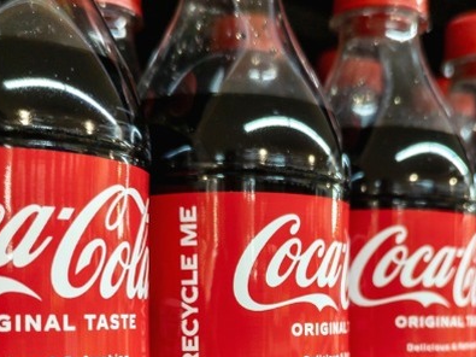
nearer the camera, the red label @ (248, 286) or pixel (354, 70)	The red label @ (248, 286)
nearer the camera, pixel (260, 72) or pixel (3, 346)	Pixel (3, 346)
distance between the red label @ (248, 286) and pixel (186, 322)	22 mm
distance from camera to pixel (186, 322)	418 mm
pixel (3, 346) → pixel (260, 72) length	132 mm
